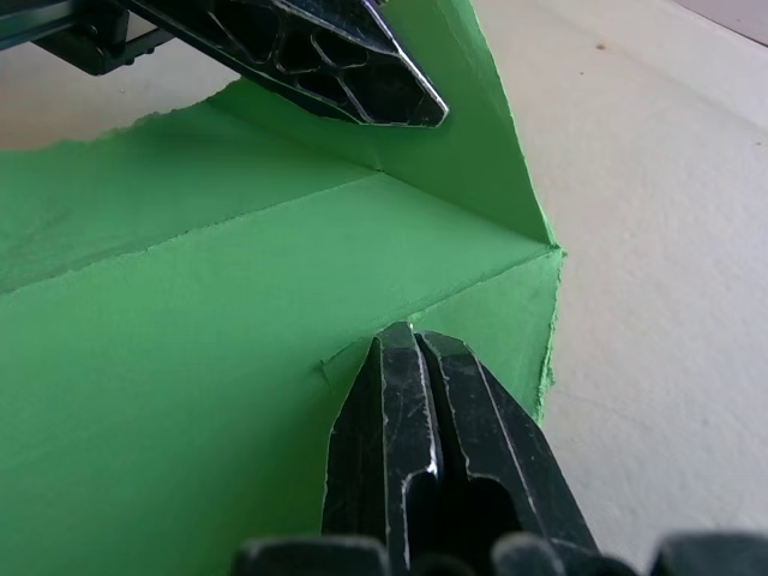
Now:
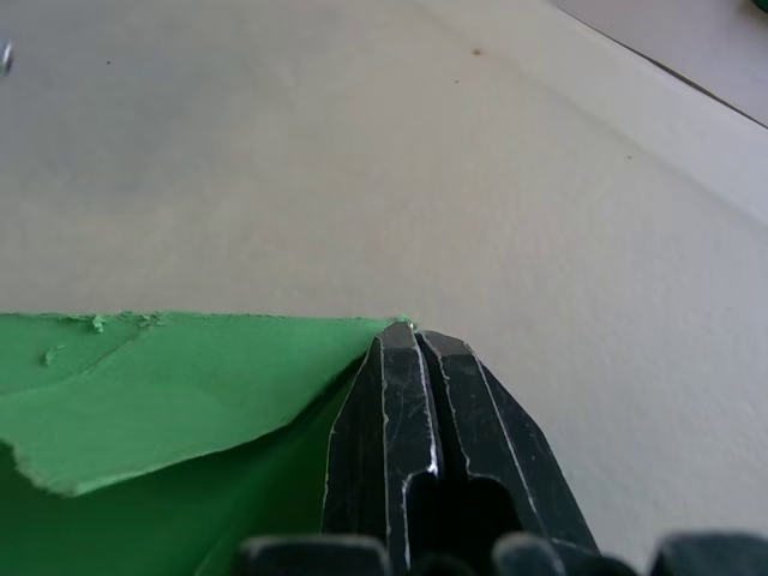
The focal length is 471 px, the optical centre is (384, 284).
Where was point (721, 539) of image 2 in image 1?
on the gripper
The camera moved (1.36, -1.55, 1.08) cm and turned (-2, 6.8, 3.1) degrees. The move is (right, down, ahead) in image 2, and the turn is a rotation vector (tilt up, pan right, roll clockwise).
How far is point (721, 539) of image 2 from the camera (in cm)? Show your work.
In image 1: it moves with the camera, so can't triangulate
Depth by eye: about 4.6 cm
